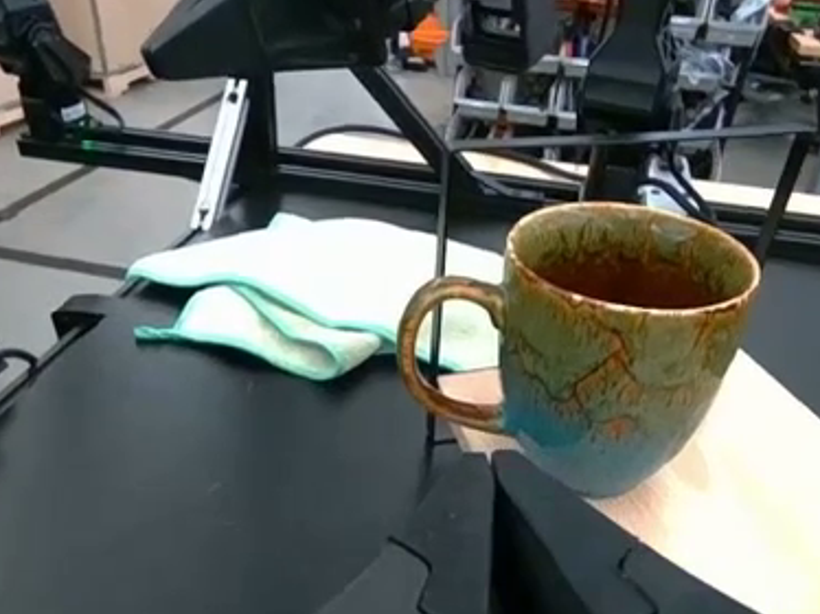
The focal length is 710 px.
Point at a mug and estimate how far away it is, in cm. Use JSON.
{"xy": [617, 308], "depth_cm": 25.2}
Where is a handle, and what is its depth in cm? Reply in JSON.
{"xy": [481, 417], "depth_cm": 32.8}
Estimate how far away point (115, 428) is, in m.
0.42
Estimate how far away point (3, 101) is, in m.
3.20
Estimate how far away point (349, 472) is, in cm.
40.4
